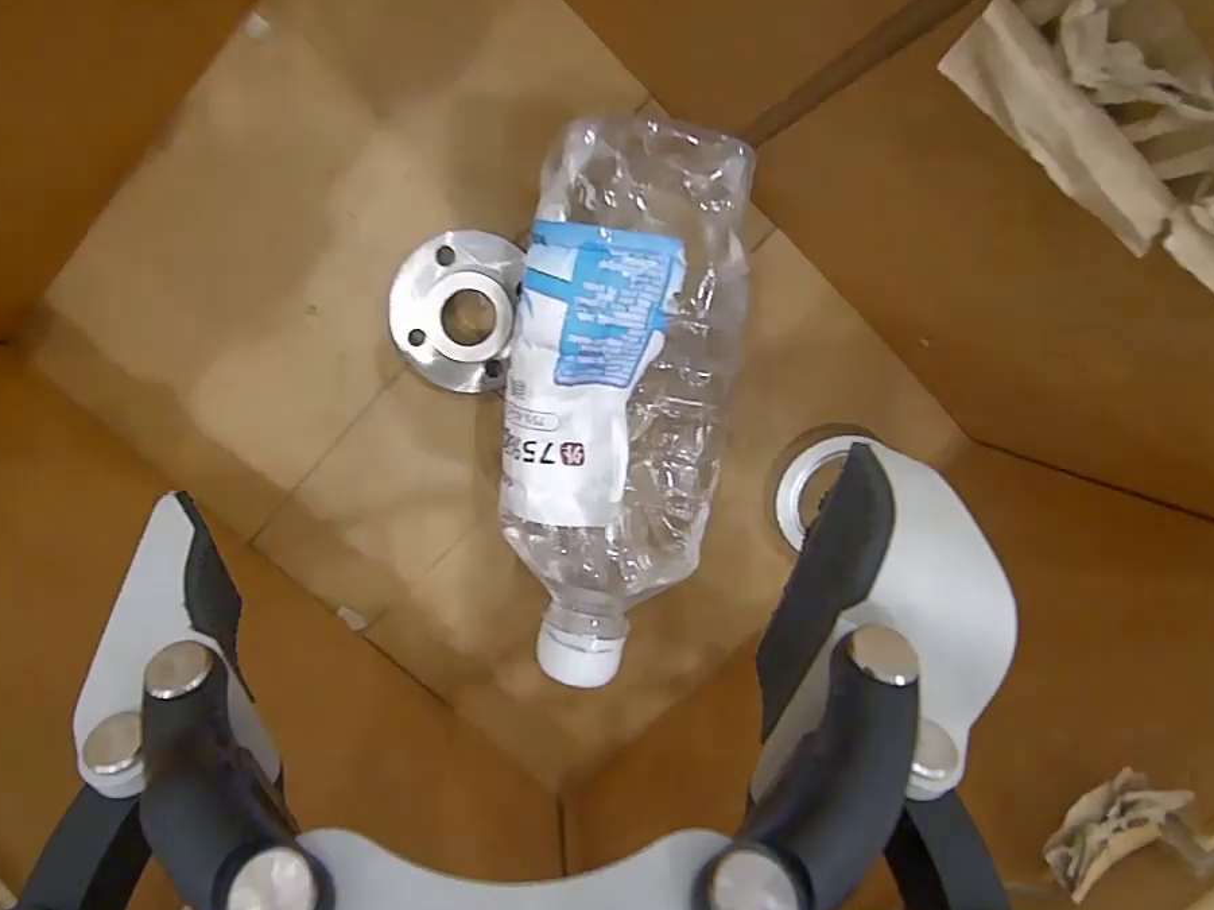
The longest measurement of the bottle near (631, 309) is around 18.6 centimeters.
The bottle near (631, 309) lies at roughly 18.8 centimeters from the camera.
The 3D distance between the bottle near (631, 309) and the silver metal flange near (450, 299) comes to 7.9 centimeters.
